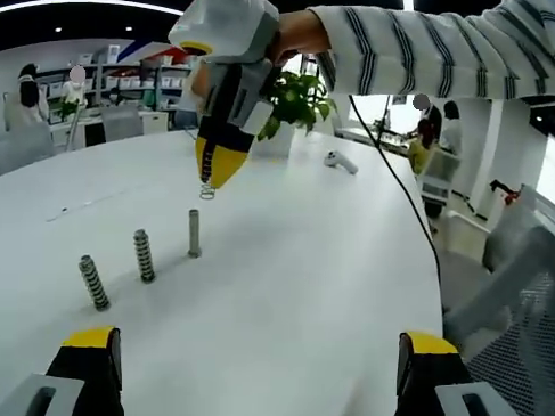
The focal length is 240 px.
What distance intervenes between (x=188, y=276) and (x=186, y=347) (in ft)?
0.297

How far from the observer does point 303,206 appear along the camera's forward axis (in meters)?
0.462

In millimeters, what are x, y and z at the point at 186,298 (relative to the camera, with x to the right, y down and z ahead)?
(-89, 88, 213)

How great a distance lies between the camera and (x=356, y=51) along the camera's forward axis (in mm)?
169

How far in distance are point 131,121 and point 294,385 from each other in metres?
2.609

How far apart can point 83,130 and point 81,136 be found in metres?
0.071

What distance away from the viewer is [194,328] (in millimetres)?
182

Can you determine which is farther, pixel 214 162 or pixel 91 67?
pixel 91 67

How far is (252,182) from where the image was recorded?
1.782 feet

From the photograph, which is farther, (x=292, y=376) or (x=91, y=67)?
(x=91, y=67)

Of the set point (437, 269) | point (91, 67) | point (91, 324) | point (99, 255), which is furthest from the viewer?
point (91, 67)

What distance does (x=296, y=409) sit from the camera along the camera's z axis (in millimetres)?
128

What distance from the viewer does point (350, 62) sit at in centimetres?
17.9

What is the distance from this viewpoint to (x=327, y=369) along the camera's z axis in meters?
0.163

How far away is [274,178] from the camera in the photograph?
0.600 meters

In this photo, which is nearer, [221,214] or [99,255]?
[99,255]

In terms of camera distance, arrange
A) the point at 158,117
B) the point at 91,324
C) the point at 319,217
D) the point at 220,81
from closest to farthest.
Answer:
the point at 91,324, the point at 220,81, the point at 319,217, the point at 158,117

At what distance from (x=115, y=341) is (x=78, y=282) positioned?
184mm

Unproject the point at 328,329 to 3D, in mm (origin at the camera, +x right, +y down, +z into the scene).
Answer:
(50, 114, 203)

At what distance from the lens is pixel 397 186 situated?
2.465 feet

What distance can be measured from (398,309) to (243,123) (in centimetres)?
25.5

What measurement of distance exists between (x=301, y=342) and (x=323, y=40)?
274mm

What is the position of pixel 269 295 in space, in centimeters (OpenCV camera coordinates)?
(-0.8, 9.0, 23.6)
